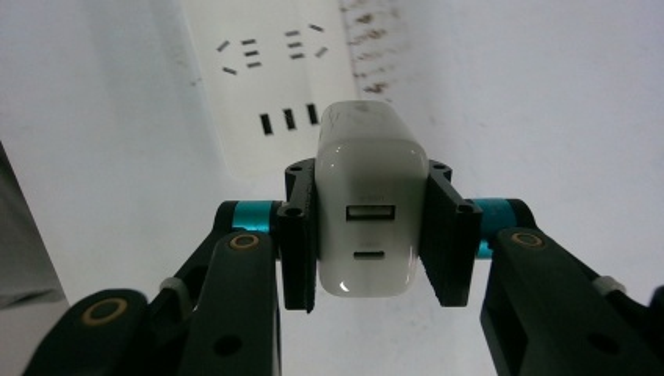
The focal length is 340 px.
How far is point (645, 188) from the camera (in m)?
0.28
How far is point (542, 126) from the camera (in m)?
0.26
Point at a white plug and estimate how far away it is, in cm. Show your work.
Pixel: (371, 162)
Edge pixels: (318, 194), (422, 206)
Span in pixels = sqrt((422 - 318)**2 + (206 - 194)**2) = 105 px
Actual span ~ 3.0 cm
Distance from the camera = focal length * actual span / span in pixels = 340 * 3.0 / 105 = 9.7 cm
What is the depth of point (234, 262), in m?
0.07
